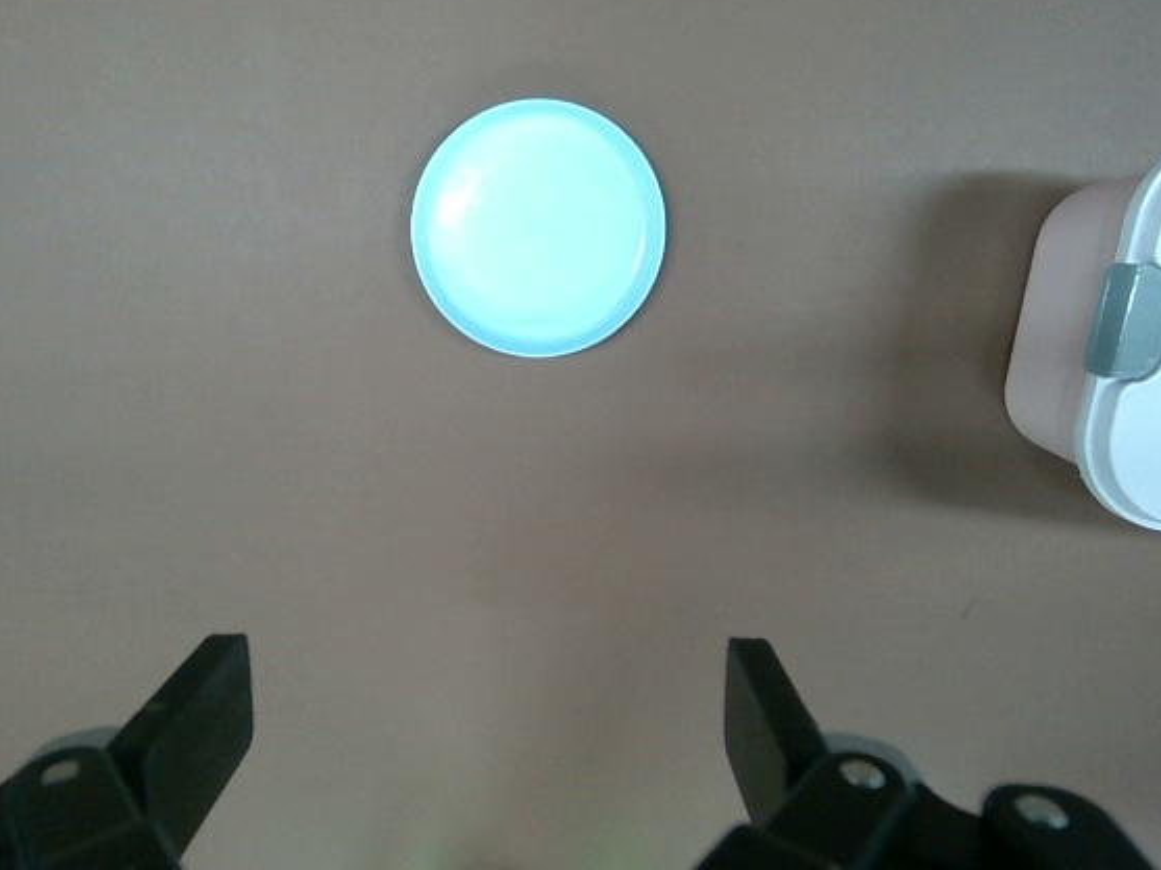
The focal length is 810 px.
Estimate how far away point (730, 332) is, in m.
0.61
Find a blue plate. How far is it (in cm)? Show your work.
Position in the image: (538, 218)
Endpoints: (537, 101), (537, 355)
Span in the image = 355 - 101 = 254 px
True span ≈ 18.4 cm
Depth = focal length * true span / span in the image = 810 * 18.4 / 254 = 58.7 cm
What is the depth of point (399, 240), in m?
0.61
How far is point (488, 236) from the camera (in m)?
0.60
